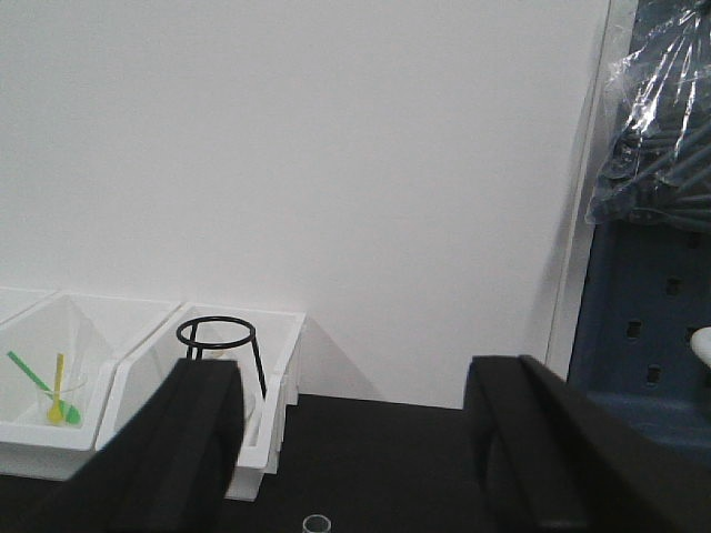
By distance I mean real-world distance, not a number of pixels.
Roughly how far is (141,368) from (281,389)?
0.467 ft

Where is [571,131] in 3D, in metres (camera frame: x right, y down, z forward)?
(0.255, -0.138, 0.642)

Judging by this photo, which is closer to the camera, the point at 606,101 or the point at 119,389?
the point at 119,389

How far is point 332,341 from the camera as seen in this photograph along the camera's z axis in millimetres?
712

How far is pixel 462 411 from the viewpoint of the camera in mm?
717

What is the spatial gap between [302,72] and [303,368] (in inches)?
14.63

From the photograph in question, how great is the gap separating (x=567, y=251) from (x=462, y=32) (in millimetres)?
285

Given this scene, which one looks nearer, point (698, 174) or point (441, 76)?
point (698, 174)

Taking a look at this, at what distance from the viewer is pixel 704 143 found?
1.822 feet

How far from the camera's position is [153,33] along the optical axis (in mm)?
635

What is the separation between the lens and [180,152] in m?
0.665

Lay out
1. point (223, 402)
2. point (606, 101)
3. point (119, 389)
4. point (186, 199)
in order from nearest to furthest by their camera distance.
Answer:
point (223, 402)
point (119, 389)
point (606, 101)
point (186, 199)

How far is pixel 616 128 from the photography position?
584 millimetres

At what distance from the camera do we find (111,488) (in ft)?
0.240

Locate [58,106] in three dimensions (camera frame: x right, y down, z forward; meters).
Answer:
(-0.348, -0.171, 0.657)

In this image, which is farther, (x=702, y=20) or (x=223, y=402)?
(x=702, y=20)

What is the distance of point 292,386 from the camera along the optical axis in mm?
685

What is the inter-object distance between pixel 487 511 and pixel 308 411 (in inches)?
9.62

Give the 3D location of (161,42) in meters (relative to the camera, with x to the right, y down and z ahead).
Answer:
(-0.219, -0.239, 0.637)

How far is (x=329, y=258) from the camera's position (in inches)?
27.05

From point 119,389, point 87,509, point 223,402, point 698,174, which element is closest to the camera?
point 87,509

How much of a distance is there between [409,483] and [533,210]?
34.4 cm

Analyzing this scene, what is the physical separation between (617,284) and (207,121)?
0.520 meters
